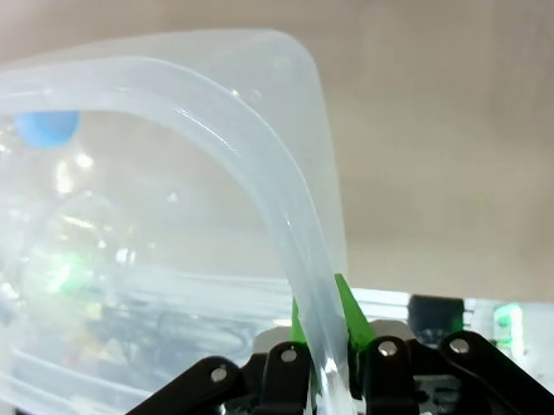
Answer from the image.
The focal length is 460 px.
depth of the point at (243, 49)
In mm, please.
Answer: 296 millimeters
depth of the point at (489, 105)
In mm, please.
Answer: 278 millimeters
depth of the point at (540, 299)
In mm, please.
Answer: 360 millimeters
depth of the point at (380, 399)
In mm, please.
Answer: 89 millimeters
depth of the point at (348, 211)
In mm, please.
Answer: 362 millimeters
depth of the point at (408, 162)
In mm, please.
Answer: 322 millimeters
